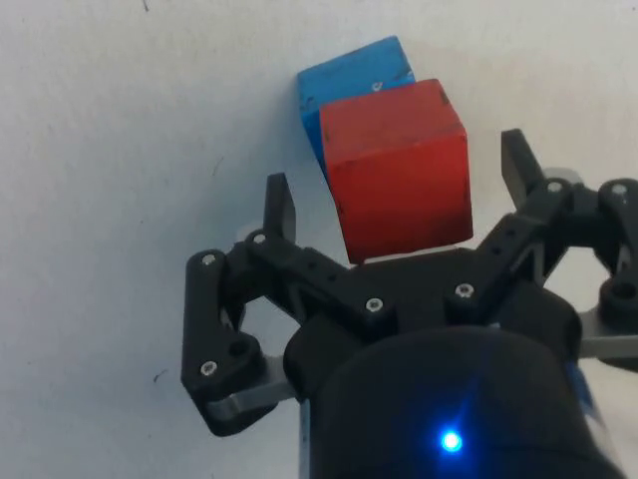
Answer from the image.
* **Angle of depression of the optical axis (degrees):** 53°
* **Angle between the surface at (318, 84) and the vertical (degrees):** 0°
